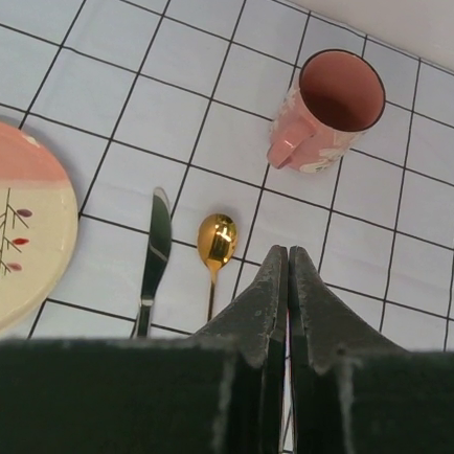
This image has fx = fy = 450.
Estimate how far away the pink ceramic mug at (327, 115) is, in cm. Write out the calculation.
True size ~ 13.0 cm
Edges: (298, 169), (360, 57)
Apparent size = sqrt((360 - 298)**2 + (169 - 57)**2) = 128 px
Depth = focal length * true size / apparent size = 450 * 13.0 / 128 = 45.7 cm
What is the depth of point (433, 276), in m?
0.526
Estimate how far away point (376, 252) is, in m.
0.512
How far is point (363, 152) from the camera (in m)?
0.545
